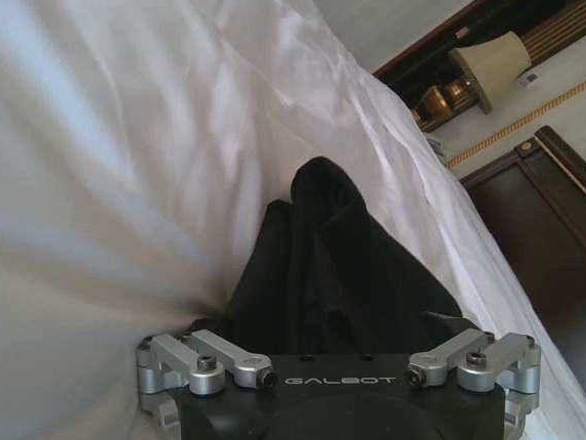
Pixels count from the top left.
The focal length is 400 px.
From the camera, how far is point [580, 55] (m)? Answer: 2.21
the depth at point [393, 66] (m)? Answer: 3.41
farther from camera: point [502, 177] or point [387, 50]? Answer: point [387, 50]
